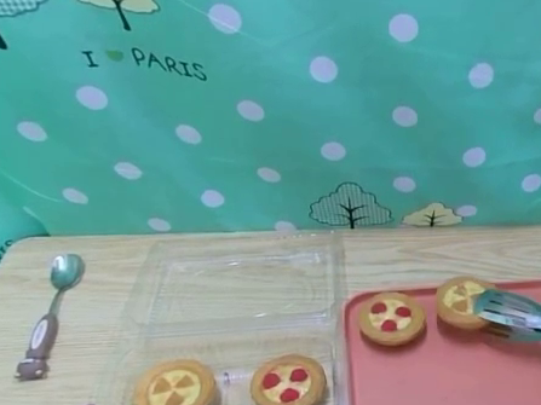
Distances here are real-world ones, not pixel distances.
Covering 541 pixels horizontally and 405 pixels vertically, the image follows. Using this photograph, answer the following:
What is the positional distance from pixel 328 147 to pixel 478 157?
6.61 inches

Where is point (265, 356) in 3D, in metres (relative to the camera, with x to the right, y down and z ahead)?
(-0.007, 0.178, 0.591)

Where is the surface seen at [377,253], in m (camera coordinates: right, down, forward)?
(0.134, 0.071, 0.709)

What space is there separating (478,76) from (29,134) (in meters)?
0.474

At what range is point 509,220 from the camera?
0.697 metres

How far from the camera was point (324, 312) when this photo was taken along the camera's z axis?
2.044 ft

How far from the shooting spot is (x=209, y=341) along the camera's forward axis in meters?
0.625

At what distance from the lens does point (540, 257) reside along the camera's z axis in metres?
0.652

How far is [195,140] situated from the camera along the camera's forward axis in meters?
0.668

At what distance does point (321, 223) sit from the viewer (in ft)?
2.426

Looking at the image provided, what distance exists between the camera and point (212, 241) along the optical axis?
0.759 metres

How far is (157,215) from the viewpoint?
0.767 meters

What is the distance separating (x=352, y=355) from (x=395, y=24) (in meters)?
0.360

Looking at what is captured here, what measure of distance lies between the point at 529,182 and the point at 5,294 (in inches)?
25.13

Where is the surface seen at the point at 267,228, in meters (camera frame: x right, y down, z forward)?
(-0.003, 0.039, 0.759)

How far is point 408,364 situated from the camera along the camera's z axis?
0.558 m
